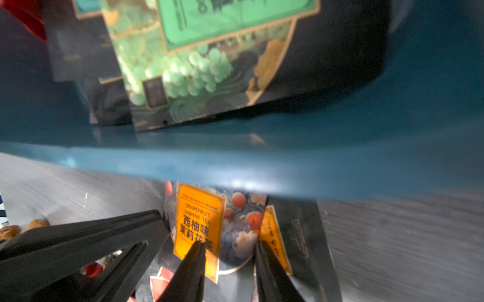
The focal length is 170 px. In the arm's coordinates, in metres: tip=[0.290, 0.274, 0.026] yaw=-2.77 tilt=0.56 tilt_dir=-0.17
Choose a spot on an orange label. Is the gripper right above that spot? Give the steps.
Orange label: pixel (200, 206)
Where the gripper would land: (236, 248)
Error right in the picture ≈ -0.020 m
Error up in the picture ≈ 0.021 m
Picture right, in the arm's axes = (cos(yaw), sin(yaw)) = (cos(-2.77), sin(-2.77)) = (-0.932, -0.363)
Picture up, in the arm's axes = (-sin(yaw), cos(yaw)) = (0.363, -0.932)
Move = error right × picture right + error up × picture up = -0.020 × (-0.932, -0.363) + 0.021 × (0.363, -0.932) = (0.026, -0.012) m
Target = tip + move = (0.290, 0.274) + (0.026, -0.012) = (0.316, 0.262) m
Distance to move = √(0.026² + (-0.012)²) = 0.029 m
Lined up (within 0.02 m)? 0.029 ≥ 0.02, so no
